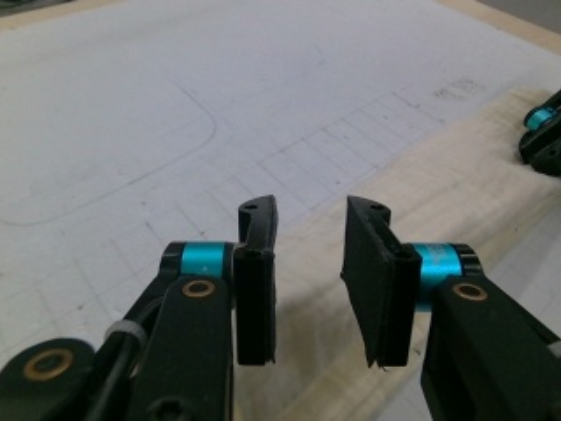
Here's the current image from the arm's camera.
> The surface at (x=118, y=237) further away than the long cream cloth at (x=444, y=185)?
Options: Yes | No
No
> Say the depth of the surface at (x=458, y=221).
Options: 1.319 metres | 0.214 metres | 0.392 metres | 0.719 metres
0.214 metres
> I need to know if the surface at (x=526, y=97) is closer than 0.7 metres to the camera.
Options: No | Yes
Yes
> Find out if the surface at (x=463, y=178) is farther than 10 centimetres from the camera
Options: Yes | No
Yes
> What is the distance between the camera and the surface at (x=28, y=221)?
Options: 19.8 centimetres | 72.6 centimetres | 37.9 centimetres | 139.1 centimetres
19.8 centimetres
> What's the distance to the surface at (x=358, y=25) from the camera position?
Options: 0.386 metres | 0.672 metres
0.386 metres
